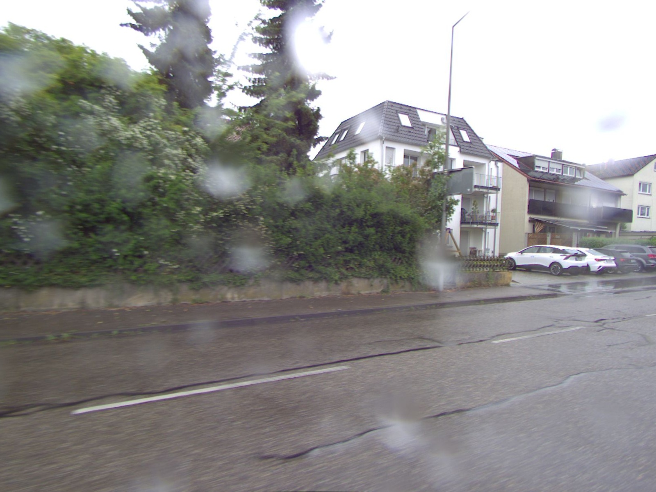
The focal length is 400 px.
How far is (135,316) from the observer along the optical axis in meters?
8.49

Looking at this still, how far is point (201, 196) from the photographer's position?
918cm

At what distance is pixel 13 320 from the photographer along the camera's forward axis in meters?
7.38

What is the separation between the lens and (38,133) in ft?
25.8

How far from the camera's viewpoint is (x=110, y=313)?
8320 mm

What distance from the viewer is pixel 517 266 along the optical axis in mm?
23873

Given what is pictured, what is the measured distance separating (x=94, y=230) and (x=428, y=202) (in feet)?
31.2

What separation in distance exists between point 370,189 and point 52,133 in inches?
303

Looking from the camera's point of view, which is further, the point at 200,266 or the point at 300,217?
the point at 300,217

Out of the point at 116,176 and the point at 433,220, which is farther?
the point at 433,220

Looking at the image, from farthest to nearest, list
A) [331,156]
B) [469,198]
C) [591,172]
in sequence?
[591,172] > [469,198] > [331,156]

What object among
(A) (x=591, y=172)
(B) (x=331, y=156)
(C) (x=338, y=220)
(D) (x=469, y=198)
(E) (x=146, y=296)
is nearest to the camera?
(E) (x=146, y=296)

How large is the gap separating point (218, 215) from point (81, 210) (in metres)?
2.83

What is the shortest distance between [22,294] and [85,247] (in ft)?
4.41

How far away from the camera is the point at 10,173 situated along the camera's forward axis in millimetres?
7757

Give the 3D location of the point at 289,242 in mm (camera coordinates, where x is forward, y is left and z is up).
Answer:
(10525, 1013, 100)

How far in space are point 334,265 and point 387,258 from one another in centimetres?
196

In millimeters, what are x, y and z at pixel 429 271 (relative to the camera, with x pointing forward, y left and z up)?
(13318, -3321, -789)

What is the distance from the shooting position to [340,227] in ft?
37.1

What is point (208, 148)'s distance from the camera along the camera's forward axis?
9023 mm

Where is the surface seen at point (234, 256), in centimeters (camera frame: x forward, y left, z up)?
(978, 229, -26)

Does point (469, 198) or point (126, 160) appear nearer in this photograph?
point (126, 160)

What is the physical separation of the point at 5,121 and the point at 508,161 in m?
37.8
